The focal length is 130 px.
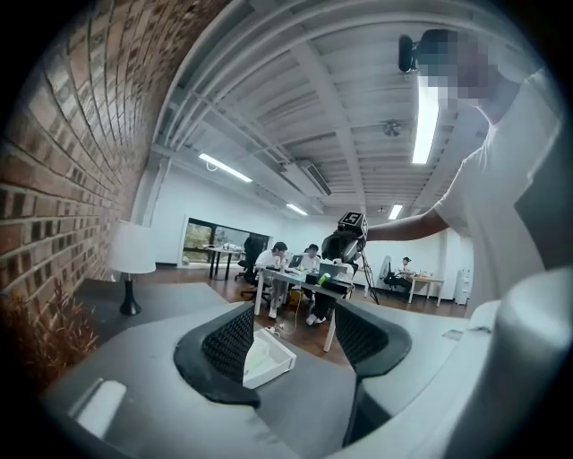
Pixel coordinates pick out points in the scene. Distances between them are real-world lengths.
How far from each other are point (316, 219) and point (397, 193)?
276.2 centimetres

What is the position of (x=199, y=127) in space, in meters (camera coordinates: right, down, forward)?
(-1.633, -1.883, 1.824)

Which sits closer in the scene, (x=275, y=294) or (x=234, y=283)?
(x=275, y=294)

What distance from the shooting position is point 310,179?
9.308 feet

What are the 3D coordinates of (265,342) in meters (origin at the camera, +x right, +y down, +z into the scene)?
(-0.084, 0.392, 0.396)

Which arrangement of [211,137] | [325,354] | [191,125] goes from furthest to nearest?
[211,137]
[191,125]
[325,354]

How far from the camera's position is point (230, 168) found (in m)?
2.31

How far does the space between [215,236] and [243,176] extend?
6.535 feet

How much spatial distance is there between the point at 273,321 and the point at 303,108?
2.99 m

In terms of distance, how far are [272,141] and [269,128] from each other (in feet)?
0.72

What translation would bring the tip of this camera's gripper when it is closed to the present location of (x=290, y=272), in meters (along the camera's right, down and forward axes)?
(0.011, 0.522, 1.745)

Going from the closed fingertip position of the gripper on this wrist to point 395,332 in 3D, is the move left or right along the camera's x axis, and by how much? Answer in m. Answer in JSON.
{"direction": "right", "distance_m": 0.037}

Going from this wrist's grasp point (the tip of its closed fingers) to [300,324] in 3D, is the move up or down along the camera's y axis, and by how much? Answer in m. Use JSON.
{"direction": "down", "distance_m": 1.297}

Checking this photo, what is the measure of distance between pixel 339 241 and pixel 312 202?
3966mm

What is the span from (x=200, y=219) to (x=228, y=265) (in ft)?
4.73

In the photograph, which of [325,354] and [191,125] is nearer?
[325,354]

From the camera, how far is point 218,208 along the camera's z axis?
3531 millimetres

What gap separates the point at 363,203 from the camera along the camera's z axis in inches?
140.13

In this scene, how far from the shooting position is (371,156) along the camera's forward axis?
2028mm

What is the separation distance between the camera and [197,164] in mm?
2559

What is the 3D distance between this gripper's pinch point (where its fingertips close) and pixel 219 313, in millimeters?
66

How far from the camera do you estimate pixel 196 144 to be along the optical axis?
229.8cm

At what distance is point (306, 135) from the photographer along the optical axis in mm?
1793

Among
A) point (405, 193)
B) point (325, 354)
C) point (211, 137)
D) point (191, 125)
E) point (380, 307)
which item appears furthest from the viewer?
point (405, 193)

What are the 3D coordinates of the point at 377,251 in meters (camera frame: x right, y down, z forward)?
(2.726, 0.624, 3.727)

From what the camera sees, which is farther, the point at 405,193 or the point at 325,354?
the point at 405,193

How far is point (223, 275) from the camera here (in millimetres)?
3144
